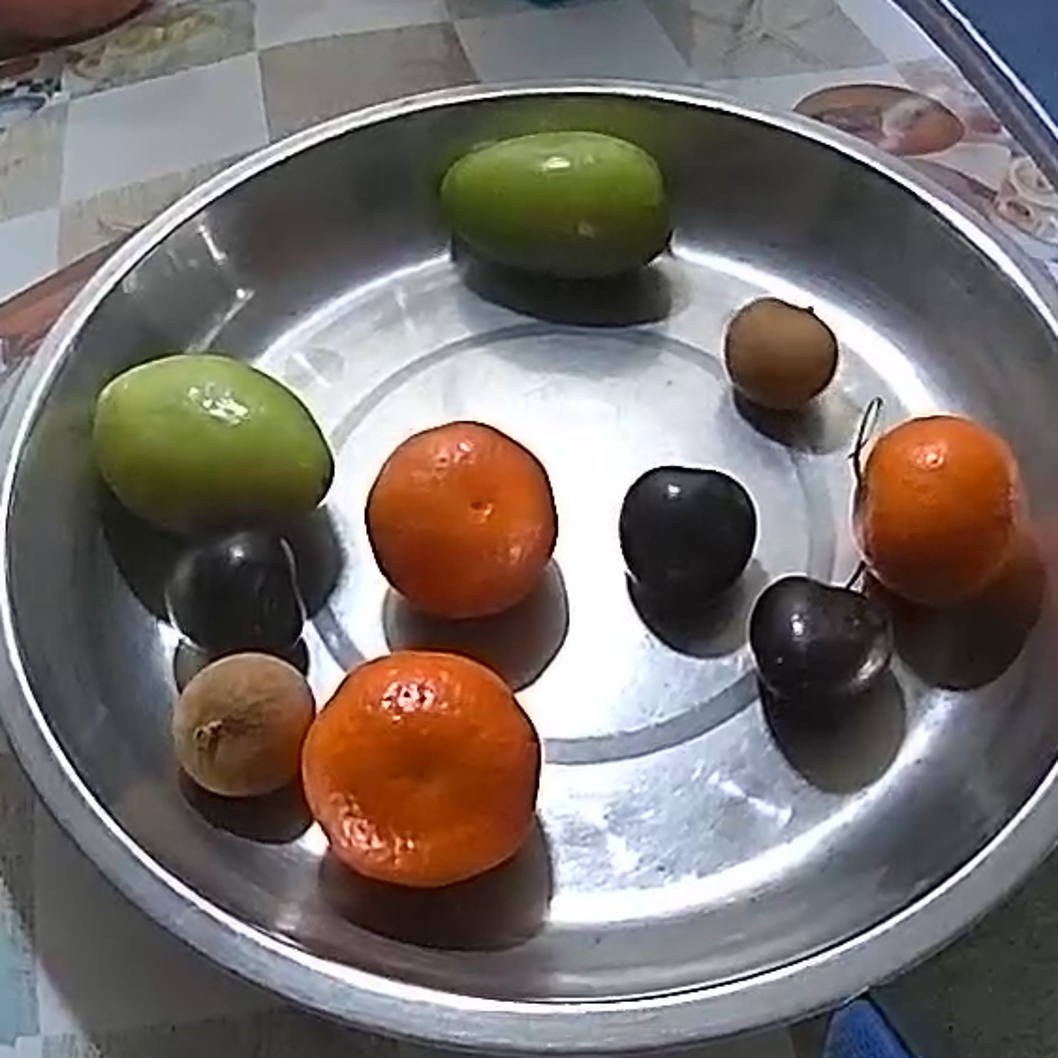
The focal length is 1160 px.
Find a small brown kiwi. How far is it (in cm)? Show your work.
Position in the image: (245, 715)
Edge pixels: (221, 796), (261, 653)
Apparent span = √((261 − 221)² + (796 − 653)²) = 148 px
Actual span ≈ 2.7 cm
Depth = focal length × actual span / apparent span = 1160 × 2.7 / 148 = 21.2 cm
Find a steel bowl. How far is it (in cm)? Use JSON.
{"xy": [724, 867], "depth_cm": 19.6}
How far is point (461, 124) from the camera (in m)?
0.268
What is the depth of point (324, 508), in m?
0.249
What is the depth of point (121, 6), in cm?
36.7
